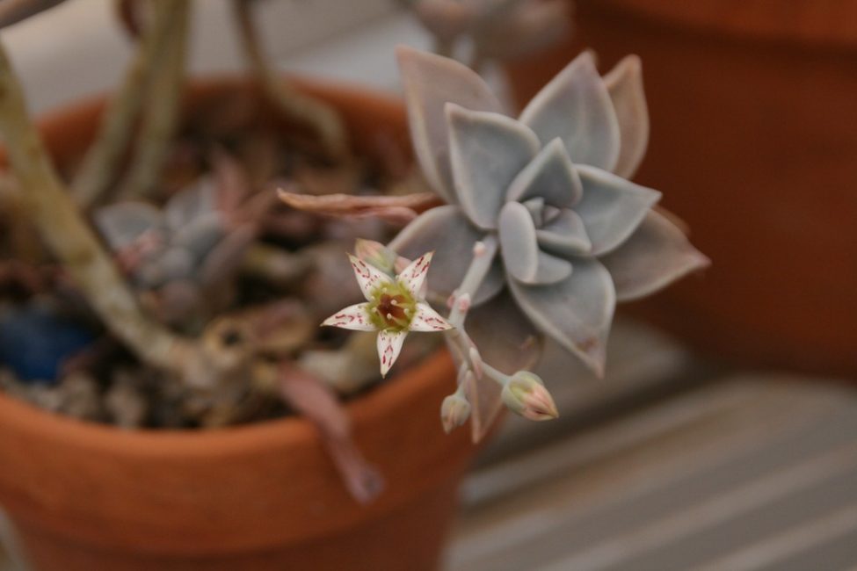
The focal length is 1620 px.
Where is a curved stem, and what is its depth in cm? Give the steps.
Position in the image: (463, 303)
Edge pixels: (460, 359), (486, 236)
Span in pixels = √((486 − 460)² + (359 − 236)²) = 126 px
Physical span ≈ 2.0 cm
Depth = focal length × physical span ÷ span in pixels = 1620 × 2.0 ÷ 126 = 25.7 cm
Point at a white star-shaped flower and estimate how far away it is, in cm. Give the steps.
Position in the image: (390, 307)
Edge pixels: (358, 330), (432, 254)
Span in pixels = √((432 − 358)² + (330 − 254)²) = 106 px
Physical span ≈ 1.6 cm
Depth = focal length × physical span ÷ span in pixels = 1620 × 1.6 ÷ 106 = 24.5 cm
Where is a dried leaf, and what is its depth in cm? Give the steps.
Position in the image: (361, 205)
Edge pixels: (280, 199), (433, 203)
Span in pixels = √((433 − 280)² + (203 − 199)²) = 153 px
Physical span ≈ 2.4 cm
Depth = focal length × physical span ÷ span in pixels = 1620 × 2.4 ÷ 153 = 25.4 cm
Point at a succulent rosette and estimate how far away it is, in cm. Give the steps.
Position in the image: (540, 201)
Edge pixels: (439, 56), (603, 367)
Span in pixels = √((603 − 439)² + (367 − 56)²) = 352 px
Physical span ≈ 5.9 cm
Depth = focal length × physical span ÷ span in pixels = 1620 × 5.9 ÷ 352 = 27.2 cm
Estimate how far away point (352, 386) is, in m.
0.333
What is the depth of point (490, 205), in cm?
27.2
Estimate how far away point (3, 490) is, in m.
0.333
